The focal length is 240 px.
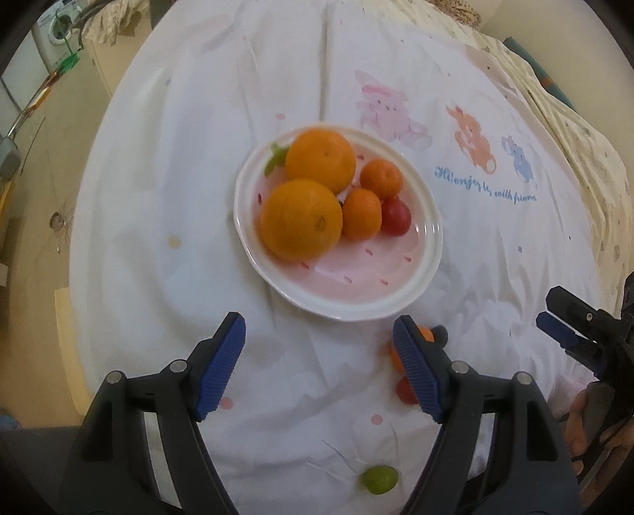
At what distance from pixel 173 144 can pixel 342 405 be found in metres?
0.261

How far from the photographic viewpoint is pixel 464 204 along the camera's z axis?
269 millimetres

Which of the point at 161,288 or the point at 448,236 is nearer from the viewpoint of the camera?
the point at 161,288

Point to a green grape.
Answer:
[379, 479]

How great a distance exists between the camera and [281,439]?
5.70 inches

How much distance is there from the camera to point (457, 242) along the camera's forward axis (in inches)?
9.87

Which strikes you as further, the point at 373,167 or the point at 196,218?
the point at 373,167

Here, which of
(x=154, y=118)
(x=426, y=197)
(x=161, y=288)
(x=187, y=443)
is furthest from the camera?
(x=426, y=197)

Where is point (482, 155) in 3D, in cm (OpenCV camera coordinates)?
(27.3, -16.4, 31.5)

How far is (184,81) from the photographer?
7.08 inches

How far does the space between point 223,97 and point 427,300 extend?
1.003 feet

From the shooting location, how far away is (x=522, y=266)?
26.6 centimetres

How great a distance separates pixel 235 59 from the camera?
0.231m

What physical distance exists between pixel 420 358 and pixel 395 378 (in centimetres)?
13.4

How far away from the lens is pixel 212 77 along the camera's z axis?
207mm

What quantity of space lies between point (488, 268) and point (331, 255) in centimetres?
20.7

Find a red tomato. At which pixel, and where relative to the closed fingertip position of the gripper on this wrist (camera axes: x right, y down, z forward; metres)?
(395, 216), offset (0.071, -0.070, 0.087)

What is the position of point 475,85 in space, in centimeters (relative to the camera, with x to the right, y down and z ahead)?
(38.8, -41.7, 40.0)

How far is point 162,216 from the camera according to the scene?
155 millimetres

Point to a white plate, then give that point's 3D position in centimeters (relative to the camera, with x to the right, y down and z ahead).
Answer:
(430, 253), at (10.7, -0.1, 21.8)
